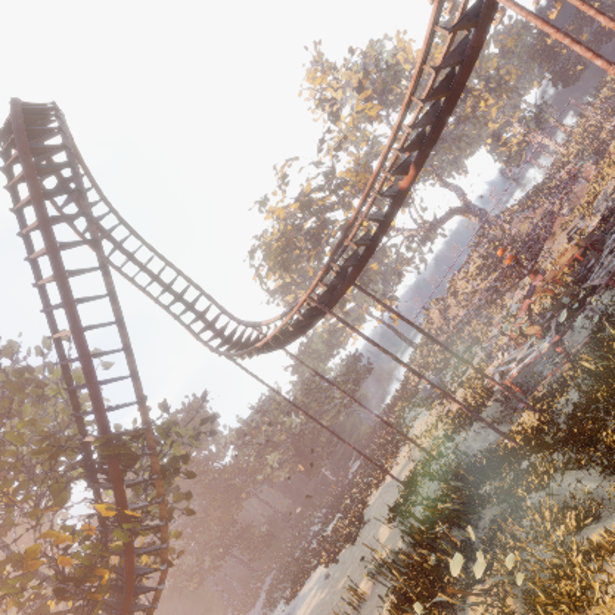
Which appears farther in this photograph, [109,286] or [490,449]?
[490,449]

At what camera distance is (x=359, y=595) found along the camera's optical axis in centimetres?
1834

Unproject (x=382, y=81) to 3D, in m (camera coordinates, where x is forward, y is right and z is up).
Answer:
(61.13, 9.57, 27.11)

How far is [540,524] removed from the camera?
31.3 ft

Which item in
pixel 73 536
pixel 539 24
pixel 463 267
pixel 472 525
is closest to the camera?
pixel 539 24

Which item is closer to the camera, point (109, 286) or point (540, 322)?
point (109, 286)

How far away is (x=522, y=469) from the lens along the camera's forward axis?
12.7 metres

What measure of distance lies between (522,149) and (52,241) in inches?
3124

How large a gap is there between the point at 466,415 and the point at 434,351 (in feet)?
111

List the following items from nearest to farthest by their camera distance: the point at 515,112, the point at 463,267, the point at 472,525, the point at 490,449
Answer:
the point at 472,525 < the point at 490,449 < the point at 463,267 < the point at 515,112

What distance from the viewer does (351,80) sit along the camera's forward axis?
63241 millimetres

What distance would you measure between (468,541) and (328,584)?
1708 centimetres

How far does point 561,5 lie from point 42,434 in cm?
5603

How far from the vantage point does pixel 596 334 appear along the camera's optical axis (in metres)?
17.0

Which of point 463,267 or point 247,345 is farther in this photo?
point 463,267

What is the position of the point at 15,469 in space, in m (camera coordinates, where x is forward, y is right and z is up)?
(15.66, -9.48, -5.41)

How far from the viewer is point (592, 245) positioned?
24.4 metres

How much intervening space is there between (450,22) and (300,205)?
45.5 m

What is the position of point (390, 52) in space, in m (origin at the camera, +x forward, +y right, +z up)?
(64.97, 11.08, 32.43)

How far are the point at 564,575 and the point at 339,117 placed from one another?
2751 inches

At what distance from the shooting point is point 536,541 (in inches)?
351

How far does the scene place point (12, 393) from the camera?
19.4 metres

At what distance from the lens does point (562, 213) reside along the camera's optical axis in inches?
1740
